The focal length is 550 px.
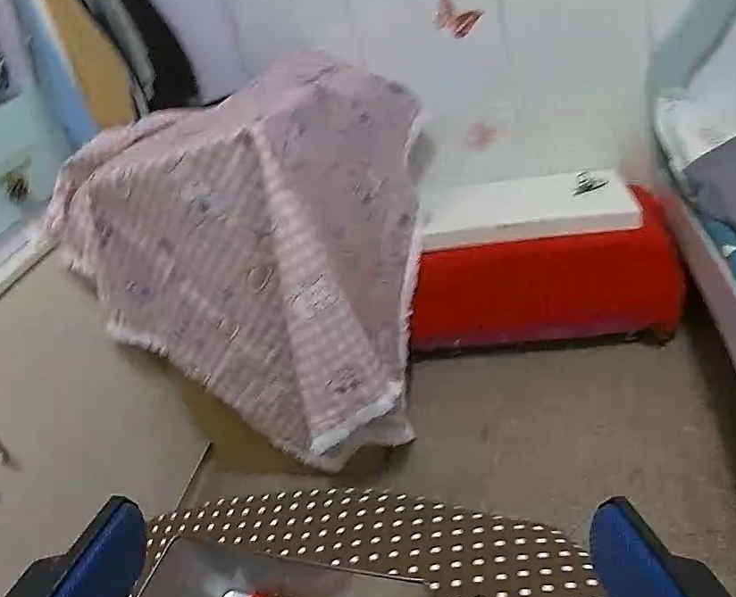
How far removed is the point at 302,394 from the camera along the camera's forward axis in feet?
3.189

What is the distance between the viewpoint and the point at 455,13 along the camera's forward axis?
4.334 ft

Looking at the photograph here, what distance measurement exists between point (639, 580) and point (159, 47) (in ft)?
4.971

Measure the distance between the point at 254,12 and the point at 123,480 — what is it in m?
1.266

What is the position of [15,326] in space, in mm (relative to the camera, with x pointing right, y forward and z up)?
(-625, 836, -36)

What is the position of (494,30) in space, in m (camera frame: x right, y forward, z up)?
(0.334, 1.326, 0.721)

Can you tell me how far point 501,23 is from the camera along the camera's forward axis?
4.300 feet

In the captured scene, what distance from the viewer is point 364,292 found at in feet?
3.582

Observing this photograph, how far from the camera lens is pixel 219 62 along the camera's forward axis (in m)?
1.419

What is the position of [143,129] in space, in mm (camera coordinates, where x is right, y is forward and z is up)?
(-496, 1121, 385)

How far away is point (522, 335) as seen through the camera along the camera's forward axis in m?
1.406

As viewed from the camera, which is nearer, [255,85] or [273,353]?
[273,353]

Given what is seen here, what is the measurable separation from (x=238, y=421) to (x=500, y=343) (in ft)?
2.316

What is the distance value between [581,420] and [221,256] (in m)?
0.893

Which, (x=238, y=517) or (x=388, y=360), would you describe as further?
(x=388, y=360)

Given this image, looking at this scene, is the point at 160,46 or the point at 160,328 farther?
the point at 160,46

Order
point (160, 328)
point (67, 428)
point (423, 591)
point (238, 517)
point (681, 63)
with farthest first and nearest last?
point (681, 63) > point (160, 328) > point (67, 428) > point (238, 517) > point (423, 591)

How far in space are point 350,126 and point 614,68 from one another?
0.760m

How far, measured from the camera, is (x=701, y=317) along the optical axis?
1388 mm

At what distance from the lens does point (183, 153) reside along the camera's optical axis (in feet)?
2.924

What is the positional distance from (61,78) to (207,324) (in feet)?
2.141

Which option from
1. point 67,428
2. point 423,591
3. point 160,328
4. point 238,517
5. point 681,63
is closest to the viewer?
point 423,591

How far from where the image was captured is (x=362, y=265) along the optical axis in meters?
1.108
